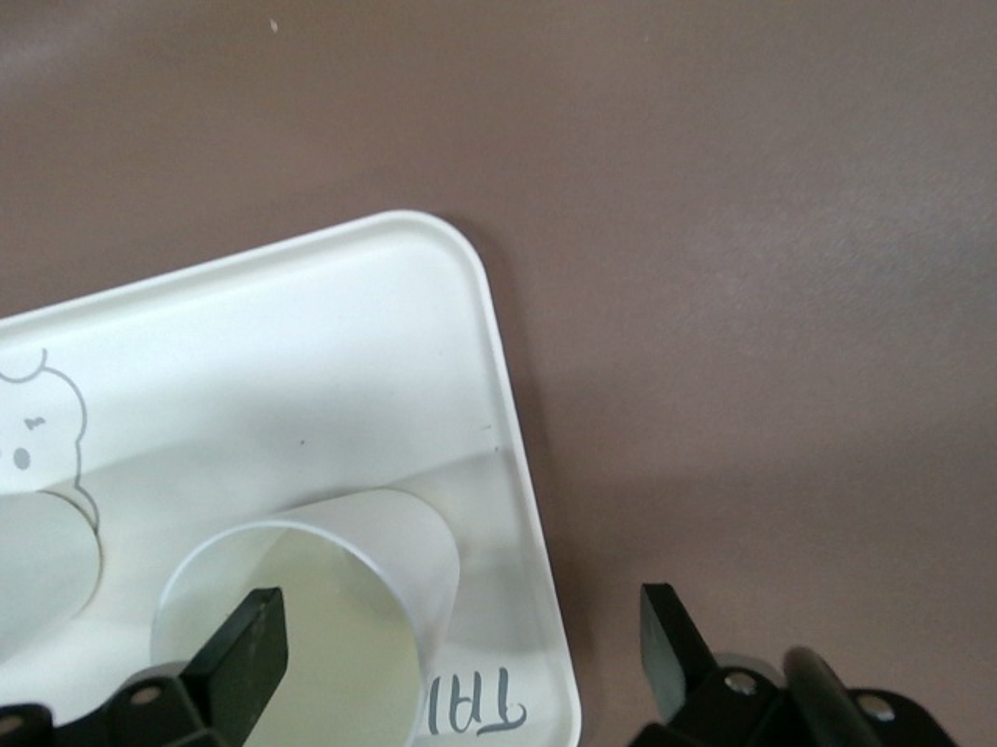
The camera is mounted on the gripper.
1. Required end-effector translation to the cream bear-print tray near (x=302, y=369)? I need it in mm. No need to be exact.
left by 68 mm / up by 53 mm / forward by 83 mm
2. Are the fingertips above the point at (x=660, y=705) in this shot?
yes
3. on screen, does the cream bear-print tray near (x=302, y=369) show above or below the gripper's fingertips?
above
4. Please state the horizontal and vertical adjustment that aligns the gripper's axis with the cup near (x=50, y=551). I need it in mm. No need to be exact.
left by 178 mm / down by 24 mm
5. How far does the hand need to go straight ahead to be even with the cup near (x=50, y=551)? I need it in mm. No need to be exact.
about 87 mm
